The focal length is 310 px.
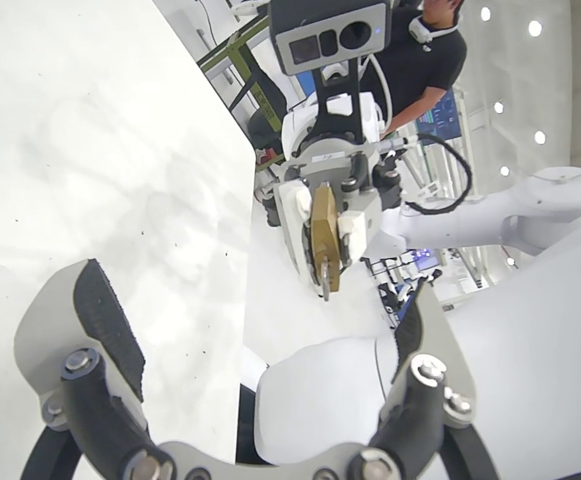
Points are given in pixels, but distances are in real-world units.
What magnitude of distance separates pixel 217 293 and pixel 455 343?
0.314m

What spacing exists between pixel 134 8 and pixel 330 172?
0.476m

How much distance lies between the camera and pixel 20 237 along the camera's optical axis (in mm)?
189

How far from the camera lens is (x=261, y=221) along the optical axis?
7.513 ft

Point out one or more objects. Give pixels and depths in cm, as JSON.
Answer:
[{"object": "small silver metal stub", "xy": [327, 281], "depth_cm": 15.6}]

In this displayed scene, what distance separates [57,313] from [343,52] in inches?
7.86

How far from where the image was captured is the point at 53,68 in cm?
27.4

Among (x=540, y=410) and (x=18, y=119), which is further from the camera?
(x=540, y=410)

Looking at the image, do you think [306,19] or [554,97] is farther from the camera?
[554,97]

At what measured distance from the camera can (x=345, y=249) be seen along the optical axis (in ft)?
0.497

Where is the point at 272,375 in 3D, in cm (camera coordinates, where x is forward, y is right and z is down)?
(46.0, -2.9, 21.2)

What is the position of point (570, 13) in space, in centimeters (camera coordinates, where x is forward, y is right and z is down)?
(336.3, 305.7, -248.2)

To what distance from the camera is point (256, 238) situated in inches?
81.83

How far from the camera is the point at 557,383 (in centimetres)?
28.7

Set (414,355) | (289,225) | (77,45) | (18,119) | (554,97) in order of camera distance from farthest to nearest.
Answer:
(554,97), (77,45), (18,119), (289,225), (414,355)

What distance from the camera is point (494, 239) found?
21.26 inches

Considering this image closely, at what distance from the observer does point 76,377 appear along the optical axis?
0.063 m

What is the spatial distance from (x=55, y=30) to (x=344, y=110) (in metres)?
0.300
